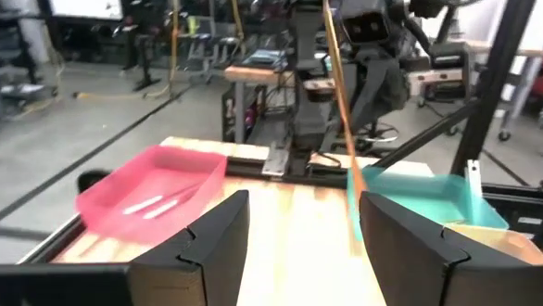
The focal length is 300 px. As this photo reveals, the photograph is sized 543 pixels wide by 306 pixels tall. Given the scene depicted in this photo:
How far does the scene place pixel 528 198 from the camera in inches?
26.25

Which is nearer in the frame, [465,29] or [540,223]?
[540,223]

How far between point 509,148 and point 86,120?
4395 millimetres

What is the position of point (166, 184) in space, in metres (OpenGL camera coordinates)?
(-0.233, -0.071, -0.670)

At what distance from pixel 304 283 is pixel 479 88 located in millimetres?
499

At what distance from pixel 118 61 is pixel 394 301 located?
5.237 meters

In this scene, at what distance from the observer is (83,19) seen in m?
4.149

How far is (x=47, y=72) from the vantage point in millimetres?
4257

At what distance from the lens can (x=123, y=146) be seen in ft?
8.600

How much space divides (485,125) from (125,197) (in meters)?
0.745

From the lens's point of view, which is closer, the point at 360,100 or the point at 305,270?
the point at 360,100

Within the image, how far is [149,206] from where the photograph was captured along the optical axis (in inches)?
23.45

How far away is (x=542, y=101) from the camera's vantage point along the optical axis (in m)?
3.729

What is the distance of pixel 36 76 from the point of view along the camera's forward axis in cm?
374.5

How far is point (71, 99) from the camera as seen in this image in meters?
3.661

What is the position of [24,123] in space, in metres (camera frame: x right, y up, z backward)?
(-2.406, 0.285, -2.932)

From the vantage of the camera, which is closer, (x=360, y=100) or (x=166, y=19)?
(x=360, y=100)
